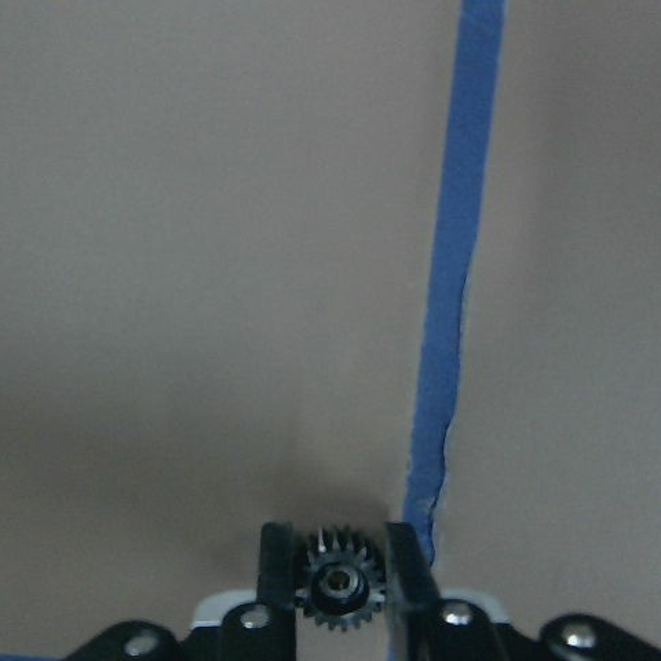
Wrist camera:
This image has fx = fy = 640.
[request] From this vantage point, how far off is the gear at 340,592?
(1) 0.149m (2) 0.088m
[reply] 1
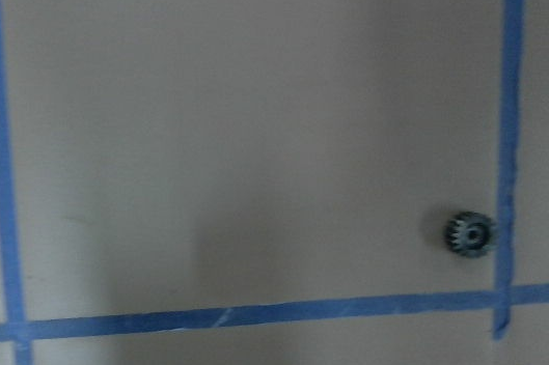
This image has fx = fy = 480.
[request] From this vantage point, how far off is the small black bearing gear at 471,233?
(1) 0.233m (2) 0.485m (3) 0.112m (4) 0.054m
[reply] 1
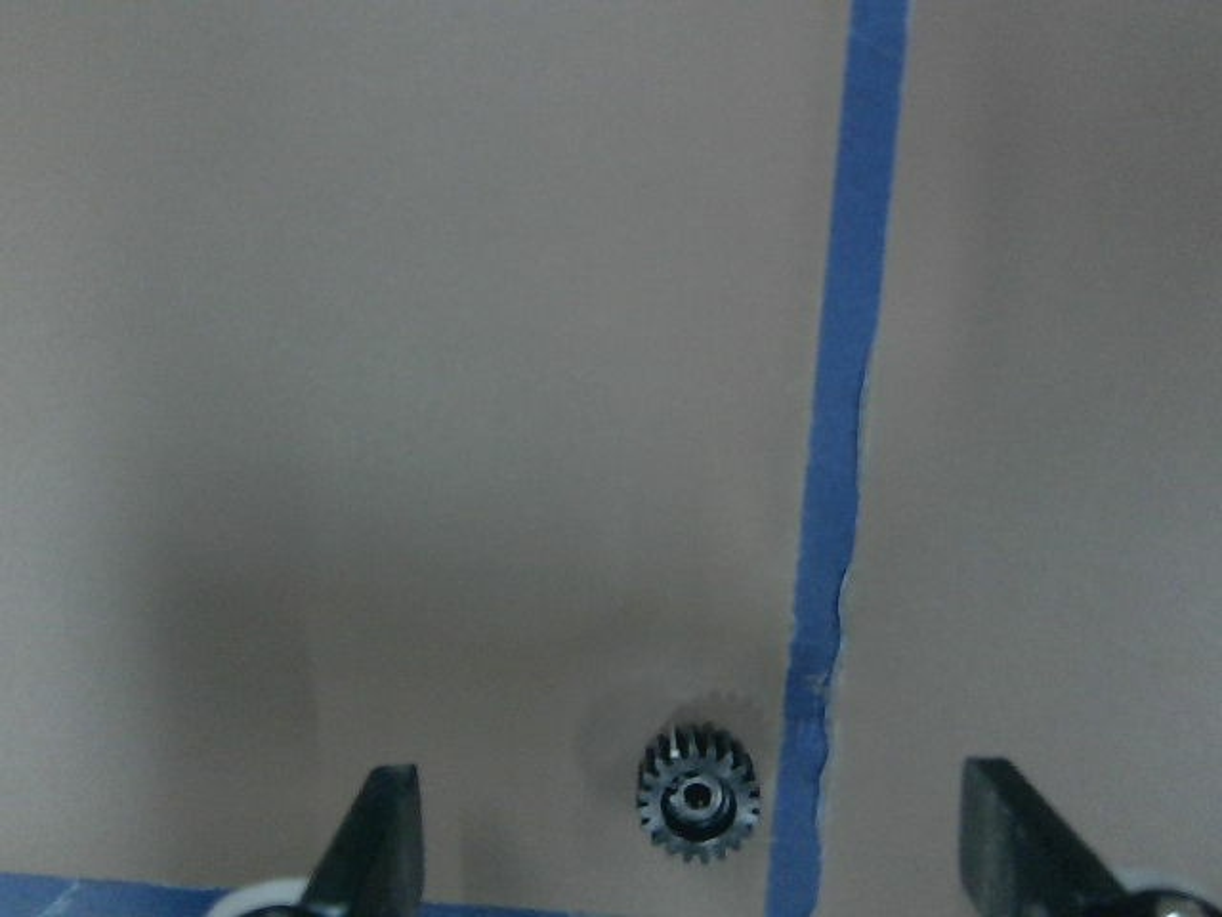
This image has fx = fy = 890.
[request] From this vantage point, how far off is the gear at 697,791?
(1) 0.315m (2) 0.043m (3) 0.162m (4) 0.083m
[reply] 3
